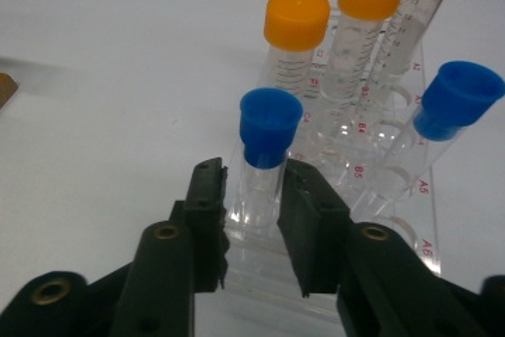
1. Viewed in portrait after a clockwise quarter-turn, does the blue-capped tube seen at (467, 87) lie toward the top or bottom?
bottom
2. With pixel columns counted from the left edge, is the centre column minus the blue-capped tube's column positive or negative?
negative
